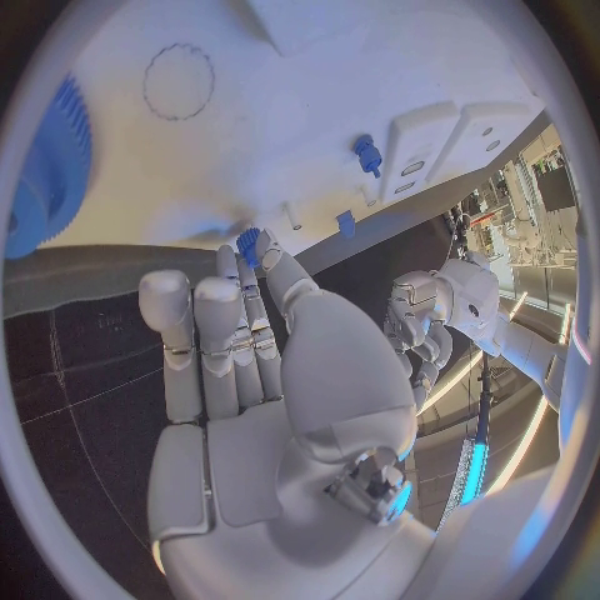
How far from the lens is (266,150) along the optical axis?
81 mm

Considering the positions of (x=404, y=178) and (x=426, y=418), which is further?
(x=426, y=418)

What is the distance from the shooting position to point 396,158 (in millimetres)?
108

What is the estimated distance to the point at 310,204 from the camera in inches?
6.36

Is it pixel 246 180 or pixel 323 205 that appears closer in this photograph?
pixel 246 180

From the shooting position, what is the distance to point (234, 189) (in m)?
0.100

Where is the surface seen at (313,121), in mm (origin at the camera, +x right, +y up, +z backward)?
(10, 76, -71)

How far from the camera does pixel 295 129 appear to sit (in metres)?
0.073

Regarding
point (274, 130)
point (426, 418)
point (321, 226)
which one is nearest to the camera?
point (274, 130)

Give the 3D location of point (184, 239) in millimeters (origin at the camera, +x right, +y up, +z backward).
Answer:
(-93, 41, -122)

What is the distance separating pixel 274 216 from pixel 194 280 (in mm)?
148

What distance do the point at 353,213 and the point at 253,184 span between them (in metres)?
0.168

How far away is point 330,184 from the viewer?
13.9 cm

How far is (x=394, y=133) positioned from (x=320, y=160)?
0.186 feet

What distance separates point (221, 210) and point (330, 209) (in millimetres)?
127

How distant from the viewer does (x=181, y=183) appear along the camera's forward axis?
0.239 feet

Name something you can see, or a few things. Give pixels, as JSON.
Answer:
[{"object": "blue ridged disc", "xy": [50, 164]}]

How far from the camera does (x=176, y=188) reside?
2.92 inches
